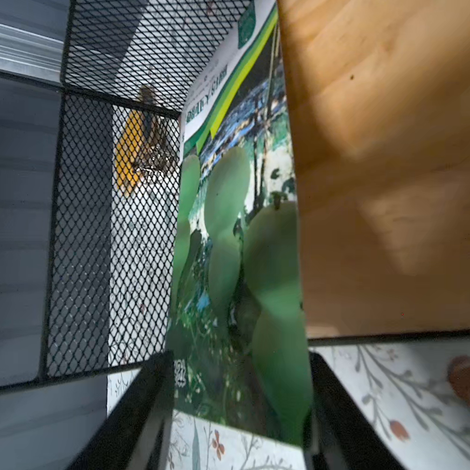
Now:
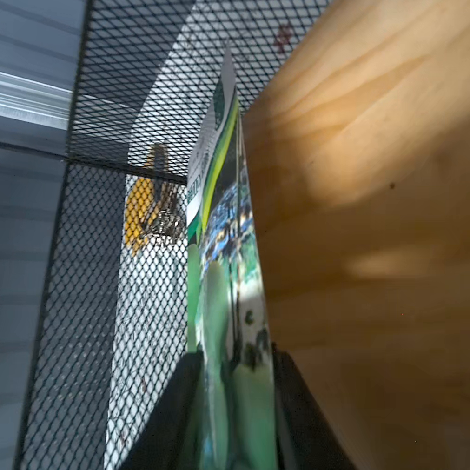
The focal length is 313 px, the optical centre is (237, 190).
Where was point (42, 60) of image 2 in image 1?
[29, 9]
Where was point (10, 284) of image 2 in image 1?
[12, 232]
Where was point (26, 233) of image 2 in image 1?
[24, 184]
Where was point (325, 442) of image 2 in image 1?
on the gripper
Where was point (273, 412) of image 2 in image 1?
moved
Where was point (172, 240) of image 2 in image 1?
[163, 173]
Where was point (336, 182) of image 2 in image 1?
[309, 85]
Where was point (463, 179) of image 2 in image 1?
[402, 59]
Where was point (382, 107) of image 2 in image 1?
[347, 13]
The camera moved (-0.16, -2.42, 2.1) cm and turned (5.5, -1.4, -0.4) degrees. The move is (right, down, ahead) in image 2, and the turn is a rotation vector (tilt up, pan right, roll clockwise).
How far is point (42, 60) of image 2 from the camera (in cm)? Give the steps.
Match in image 1: (29, 9)
Lens distortion: small, but non-square pixels can throw off triangulation
Estimated depth ≈ 47.2 cm
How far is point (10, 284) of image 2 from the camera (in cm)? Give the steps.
Match in image 1: (12, 232)
Lens distortion: small, but non-square pixels can throw off triangulation
Estimated depth ≈ 43.3 cm
